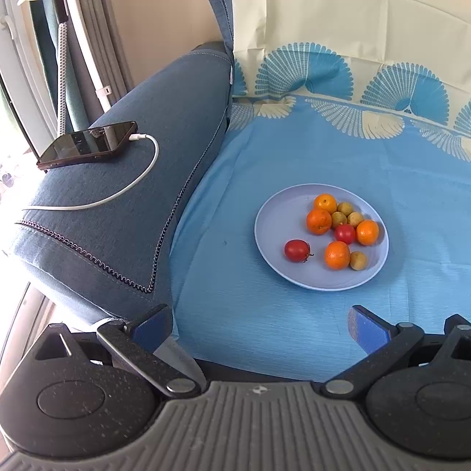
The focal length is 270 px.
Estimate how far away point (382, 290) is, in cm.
34.1
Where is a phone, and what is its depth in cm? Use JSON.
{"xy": [97, 144], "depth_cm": 28.6}
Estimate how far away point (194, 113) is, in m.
0.441
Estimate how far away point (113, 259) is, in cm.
25.5
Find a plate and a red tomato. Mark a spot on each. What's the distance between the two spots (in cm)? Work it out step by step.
Plate: pixel (280, 220), depth ≈ 40.7 cm
Red tomato: pixel (296, 249), depth ≈ 35.6 cm
Offset in the image plane ≈ 4.7 cm
Depth offset = 40.7 - 35.6 = 5.1 cm
Straight-line distance = sqrt(offset in the image plane^2 + depth offset^2) = sqrt(4.7^2 + 5.1^2) = 6.9 cm
